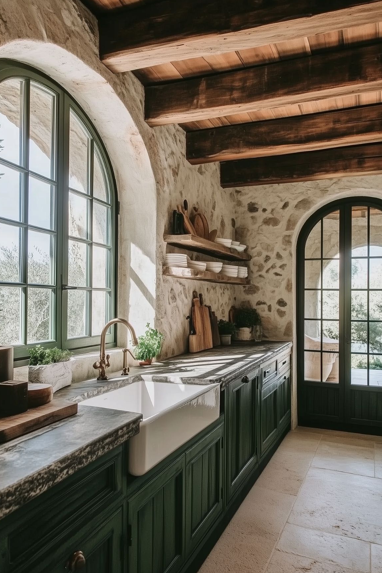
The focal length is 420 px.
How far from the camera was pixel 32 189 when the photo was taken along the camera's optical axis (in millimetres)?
2253

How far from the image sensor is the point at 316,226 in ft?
15.7

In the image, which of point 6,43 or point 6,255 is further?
point 6,255

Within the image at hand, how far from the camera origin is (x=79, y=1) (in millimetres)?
2182

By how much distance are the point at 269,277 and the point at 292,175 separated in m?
1.18

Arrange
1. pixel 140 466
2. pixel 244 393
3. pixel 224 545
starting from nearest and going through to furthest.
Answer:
pixel 140 466 < pixel 224 545 < pixel 244 393

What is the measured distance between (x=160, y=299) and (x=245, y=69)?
5.55 ft

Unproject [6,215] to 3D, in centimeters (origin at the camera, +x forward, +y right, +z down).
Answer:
(208, -93, -36)

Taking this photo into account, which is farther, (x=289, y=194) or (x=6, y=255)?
(x=289, y=194)

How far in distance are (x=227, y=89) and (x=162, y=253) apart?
4.02 feet

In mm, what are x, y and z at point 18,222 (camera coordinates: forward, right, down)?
(2131, -883, -327)

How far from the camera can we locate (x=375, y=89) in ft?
8.45

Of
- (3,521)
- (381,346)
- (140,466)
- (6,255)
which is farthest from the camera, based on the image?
(381,346)

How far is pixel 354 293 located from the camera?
458cm

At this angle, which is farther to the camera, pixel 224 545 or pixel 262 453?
pixel 262 453

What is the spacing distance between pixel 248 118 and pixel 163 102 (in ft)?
3.04

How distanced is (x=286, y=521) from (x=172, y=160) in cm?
277

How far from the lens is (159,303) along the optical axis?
313 cm

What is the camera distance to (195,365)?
2897 millimetres

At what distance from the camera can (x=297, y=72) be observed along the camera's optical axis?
2.63 meters

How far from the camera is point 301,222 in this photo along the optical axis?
4731 mm

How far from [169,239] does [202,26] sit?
1.46m

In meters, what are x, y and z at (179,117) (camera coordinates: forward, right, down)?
(2.93, -0.08, -1.19)
